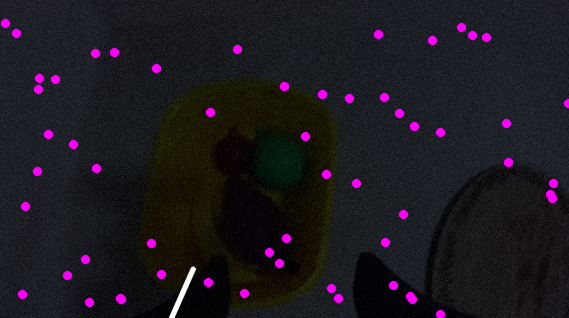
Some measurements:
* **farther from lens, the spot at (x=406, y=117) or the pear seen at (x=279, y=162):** The spot at (x=406, y=117)
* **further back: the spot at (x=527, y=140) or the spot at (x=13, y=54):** The spot at (x=527, y=140)
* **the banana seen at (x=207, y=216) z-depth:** 15.7 in
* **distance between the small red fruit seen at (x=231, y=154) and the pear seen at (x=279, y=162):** 2.4 in
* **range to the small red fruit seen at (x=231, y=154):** 15.6 in
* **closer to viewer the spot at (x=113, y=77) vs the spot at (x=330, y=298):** The spot at (x=330, y=298)
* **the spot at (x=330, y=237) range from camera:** 16.7 in
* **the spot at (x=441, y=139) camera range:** 17.9 in
